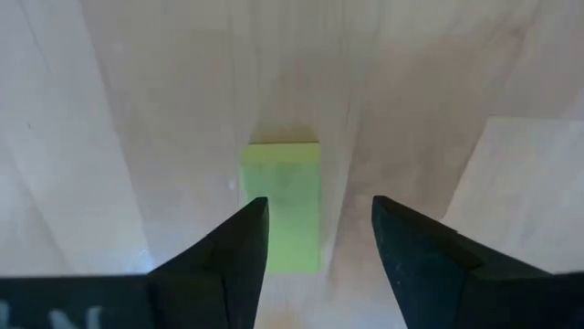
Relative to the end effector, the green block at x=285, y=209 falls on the left.
